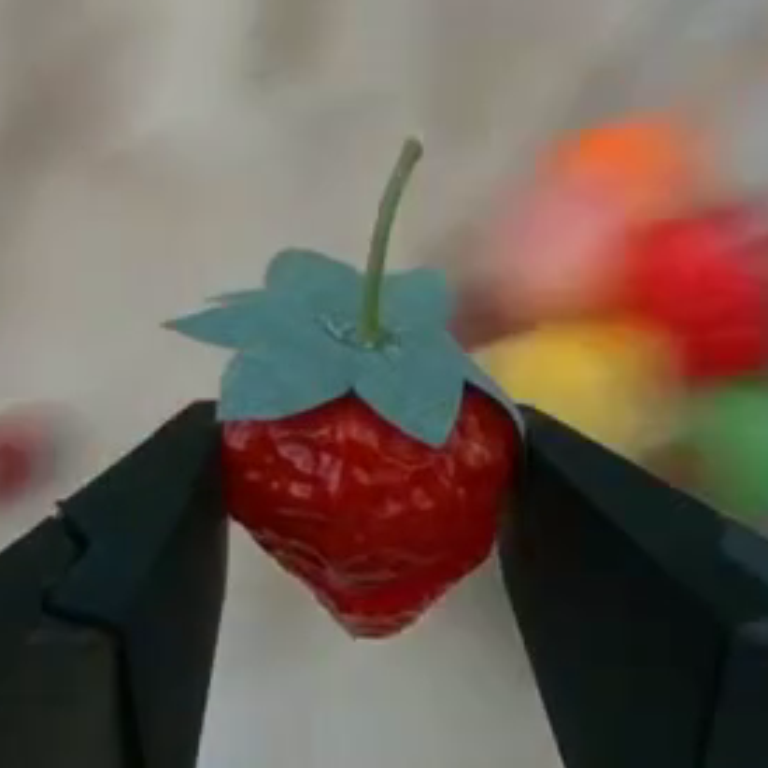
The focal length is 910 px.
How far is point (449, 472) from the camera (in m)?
0.094
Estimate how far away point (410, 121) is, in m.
0.358
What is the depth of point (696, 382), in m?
0.292
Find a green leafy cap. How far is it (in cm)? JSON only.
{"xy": [337, 332], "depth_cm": 10.6}
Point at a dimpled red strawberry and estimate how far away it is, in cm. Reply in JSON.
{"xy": [362, 413], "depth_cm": 9.6}
